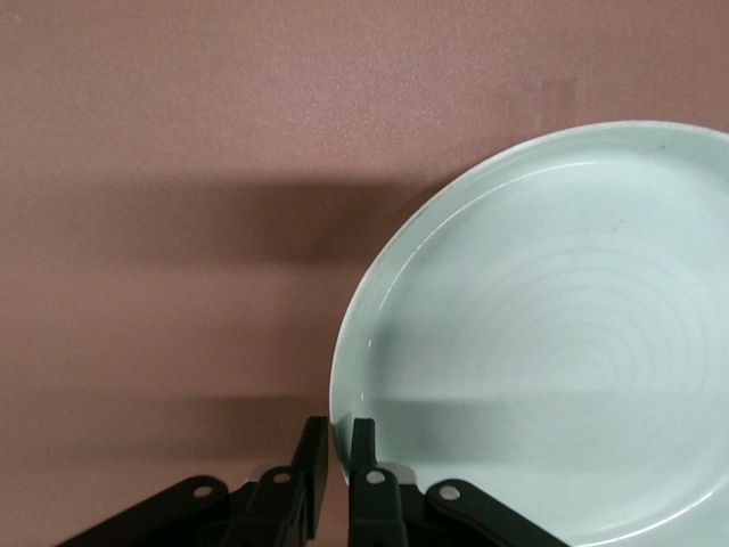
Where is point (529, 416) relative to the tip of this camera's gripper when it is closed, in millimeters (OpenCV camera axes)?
(71, -11, 0)

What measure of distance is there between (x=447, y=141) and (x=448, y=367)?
0.078 metres

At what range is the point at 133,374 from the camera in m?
0.163

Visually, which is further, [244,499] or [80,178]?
[80,178]

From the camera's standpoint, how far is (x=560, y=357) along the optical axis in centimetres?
15.9

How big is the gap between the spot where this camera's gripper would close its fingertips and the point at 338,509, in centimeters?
3.7

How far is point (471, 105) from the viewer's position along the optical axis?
14.1 centimetres

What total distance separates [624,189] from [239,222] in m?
0.127

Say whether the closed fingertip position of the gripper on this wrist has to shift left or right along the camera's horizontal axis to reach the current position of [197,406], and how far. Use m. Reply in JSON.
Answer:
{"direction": "left", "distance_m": 0.055}

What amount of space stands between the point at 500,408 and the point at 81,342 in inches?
6.13

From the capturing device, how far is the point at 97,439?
0.559ft

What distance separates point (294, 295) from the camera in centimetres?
15.7

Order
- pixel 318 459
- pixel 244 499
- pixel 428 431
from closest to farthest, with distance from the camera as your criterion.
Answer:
pixel 244 499, pixel 318 459, pixel 428 431

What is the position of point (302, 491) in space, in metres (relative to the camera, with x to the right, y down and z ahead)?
(-0.017, 0.056, 0.115)

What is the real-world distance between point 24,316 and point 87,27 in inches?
3.94

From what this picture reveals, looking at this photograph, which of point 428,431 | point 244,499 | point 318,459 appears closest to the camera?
point 244,499

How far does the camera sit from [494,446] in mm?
167

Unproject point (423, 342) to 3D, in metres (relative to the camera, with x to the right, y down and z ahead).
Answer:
(0.019, 0.022, 0.154)

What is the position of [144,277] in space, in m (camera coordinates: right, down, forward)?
(-0.078, 0.000, 0.154)

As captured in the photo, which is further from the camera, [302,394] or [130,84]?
[302,394]

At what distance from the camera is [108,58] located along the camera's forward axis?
135 millimetres

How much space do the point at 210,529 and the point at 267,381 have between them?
0.063 meters

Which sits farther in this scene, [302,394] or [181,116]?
[302,394]

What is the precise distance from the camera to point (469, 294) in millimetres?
151

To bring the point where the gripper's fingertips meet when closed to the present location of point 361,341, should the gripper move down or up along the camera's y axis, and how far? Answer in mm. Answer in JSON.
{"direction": "up", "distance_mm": 41}

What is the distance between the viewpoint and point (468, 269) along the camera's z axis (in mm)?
148

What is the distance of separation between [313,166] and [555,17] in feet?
0.288
